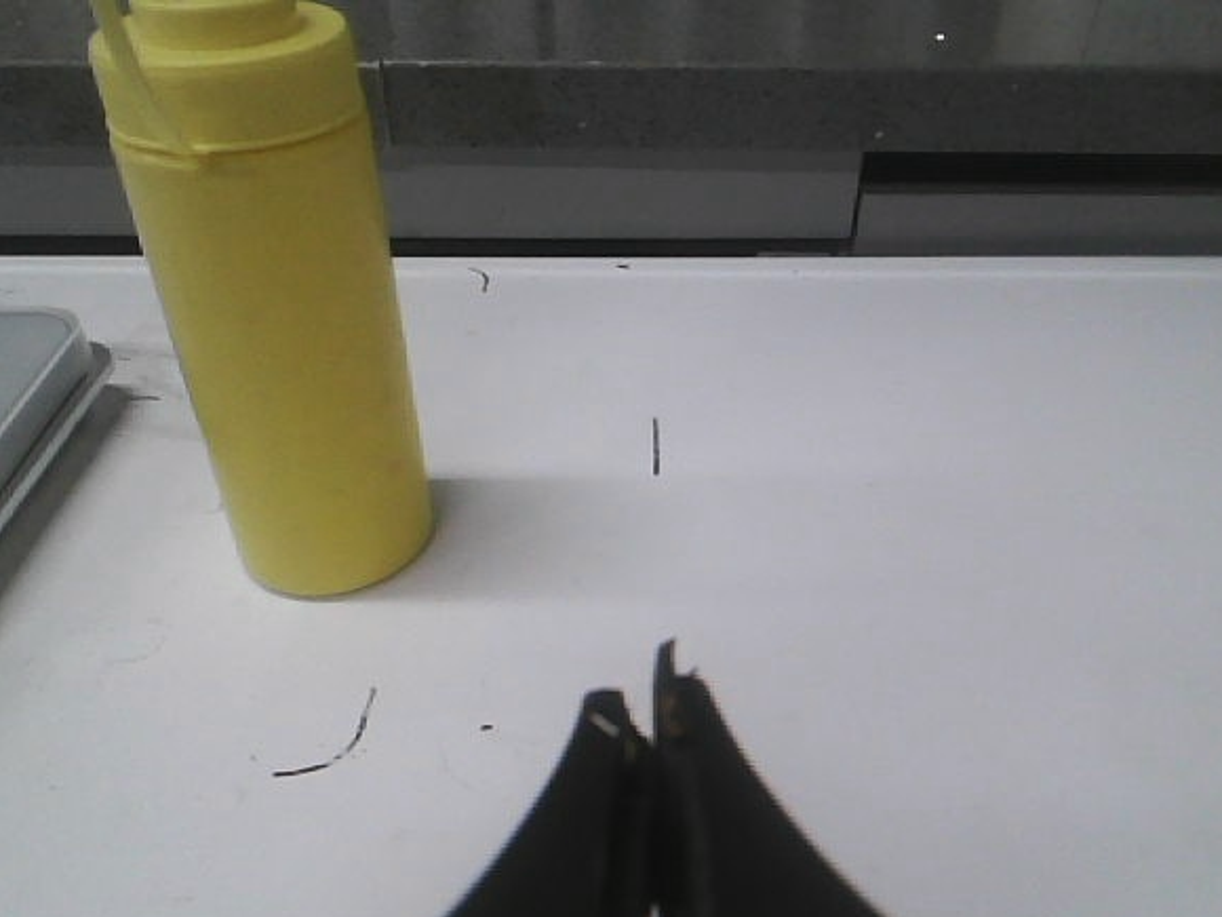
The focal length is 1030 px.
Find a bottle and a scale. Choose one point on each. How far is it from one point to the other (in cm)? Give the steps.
Bottle: at (279, 338), depth: about 27.0 cm
Scale: at (15, 410), depth: about 34.7 cm
Offset in the image plane: about 11.4 cm
Depth offset = 34.7 - 27.0 = 7.7 cm
Straight-line distance = sqrt(offset in the image plane^2 + depth offset^2) = sqrt(11.4^2 + 7.7^2) = 13.8 cm
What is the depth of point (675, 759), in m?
0.094
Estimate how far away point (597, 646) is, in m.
0.313
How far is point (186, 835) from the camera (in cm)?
26.1
